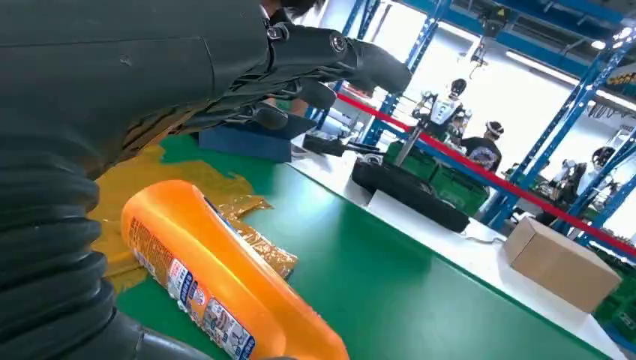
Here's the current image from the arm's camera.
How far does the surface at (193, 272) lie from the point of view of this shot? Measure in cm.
I'd say 25.7cm.

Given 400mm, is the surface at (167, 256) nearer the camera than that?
Yes.

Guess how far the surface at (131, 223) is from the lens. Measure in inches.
Approximately 11.4in.

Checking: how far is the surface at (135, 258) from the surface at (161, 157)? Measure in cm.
Roughly 23.4cm in a straight line.

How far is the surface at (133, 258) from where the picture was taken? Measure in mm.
Roughly 302mm from the viewpoint.

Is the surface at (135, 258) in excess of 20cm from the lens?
Yes.

